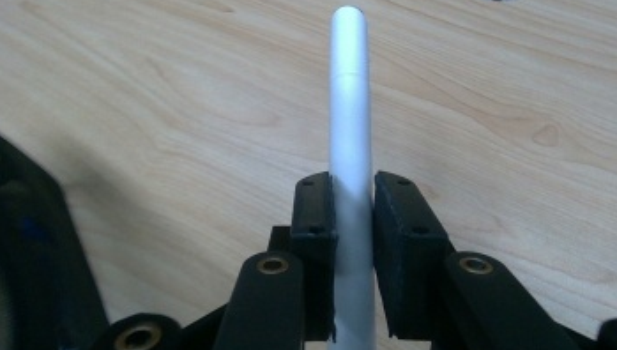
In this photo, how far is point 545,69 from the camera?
0.707 feet

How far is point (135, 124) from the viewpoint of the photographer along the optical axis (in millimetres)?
222

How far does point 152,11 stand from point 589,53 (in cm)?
27.2

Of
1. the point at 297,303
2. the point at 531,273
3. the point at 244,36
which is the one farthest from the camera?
the point at 244,36

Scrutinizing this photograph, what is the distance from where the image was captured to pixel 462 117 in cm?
20.6

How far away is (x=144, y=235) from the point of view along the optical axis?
19.1cm

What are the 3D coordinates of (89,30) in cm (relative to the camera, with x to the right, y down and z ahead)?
(-14.5, -9.6, 25.9)

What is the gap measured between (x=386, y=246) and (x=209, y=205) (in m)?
0.128

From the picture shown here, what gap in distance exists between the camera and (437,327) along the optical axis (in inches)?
2.95

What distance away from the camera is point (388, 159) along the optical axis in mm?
199

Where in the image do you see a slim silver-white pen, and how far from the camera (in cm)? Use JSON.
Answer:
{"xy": [350, 83], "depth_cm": 11.7}

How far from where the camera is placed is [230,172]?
0.203 m

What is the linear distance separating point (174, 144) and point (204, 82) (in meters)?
0.044

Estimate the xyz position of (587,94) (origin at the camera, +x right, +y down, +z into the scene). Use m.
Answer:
(0.152, -0.044, 0.206)

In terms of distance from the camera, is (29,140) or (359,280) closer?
(359,280)

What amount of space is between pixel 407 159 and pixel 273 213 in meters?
0.074

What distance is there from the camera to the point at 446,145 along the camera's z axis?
199 millimetres

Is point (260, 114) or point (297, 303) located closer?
point (297, 303)
